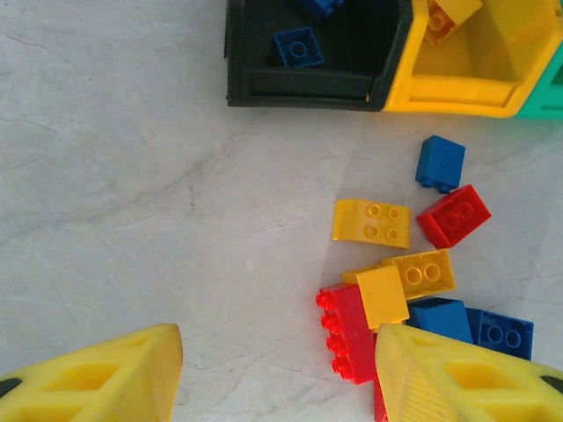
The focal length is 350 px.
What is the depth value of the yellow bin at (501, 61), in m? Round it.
0.29 m.
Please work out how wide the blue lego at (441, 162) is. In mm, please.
35 mm.
